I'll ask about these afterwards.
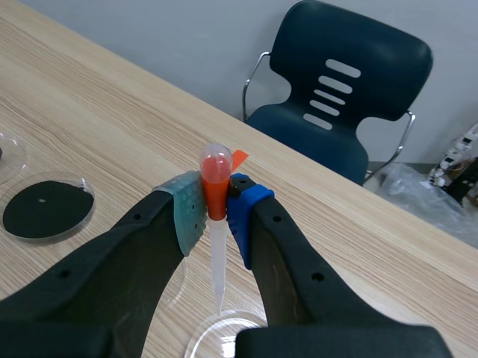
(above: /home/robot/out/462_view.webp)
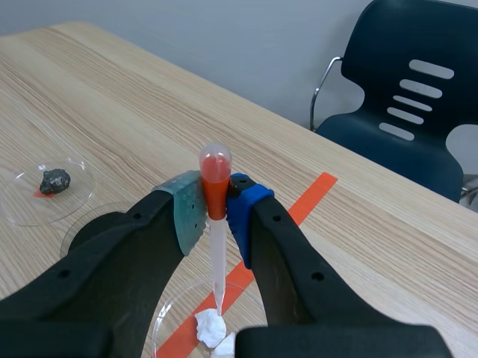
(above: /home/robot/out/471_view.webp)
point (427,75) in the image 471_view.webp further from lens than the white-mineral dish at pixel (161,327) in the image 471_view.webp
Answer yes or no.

Yes

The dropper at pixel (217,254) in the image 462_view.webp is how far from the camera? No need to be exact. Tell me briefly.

Around 13 centimeters.

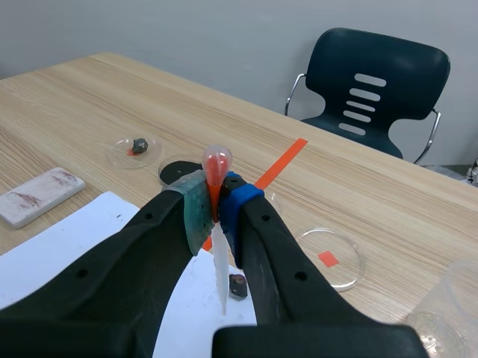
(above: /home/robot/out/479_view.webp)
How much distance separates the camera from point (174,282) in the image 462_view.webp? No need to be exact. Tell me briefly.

Around 29 centimeters.

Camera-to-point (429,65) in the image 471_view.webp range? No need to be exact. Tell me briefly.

77 centimeters, roughly.

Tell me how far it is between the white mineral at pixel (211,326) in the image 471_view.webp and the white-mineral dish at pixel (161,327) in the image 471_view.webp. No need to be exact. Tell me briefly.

It comes to 4 centimeters.

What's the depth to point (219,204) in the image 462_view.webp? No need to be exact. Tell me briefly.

I'd say 11 centimeters.

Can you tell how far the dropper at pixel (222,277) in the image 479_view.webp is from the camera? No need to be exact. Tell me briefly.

It's 15 centimeters away.

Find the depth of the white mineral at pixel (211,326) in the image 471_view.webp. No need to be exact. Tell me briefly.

The depth is 22 centimeters.

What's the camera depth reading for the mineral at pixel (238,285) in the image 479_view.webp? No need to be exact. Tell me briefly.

Close to 32 centimeters.

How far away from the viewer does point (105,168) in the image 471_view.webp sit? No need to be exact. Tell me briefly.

It's about 35 centimeters away.

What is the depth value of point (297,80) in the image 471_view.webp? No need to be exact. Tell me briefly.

Depth: 102 centimeters.

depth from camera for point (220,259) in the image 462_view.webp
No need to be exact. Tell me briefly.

13 centimeters.

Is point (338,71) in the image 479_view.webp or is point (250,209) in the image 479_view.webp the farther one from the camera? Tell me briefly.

The farther one is point (338,71) in the image 479_view.webp.

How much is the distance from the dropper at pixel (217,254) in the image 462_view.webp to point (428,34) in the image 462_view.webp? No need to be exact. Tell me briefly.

Roughly 134 centimeters.

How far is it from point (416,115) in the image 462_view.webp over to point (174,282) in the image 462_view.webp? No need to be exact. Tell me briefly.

About 150 centimeters apart.

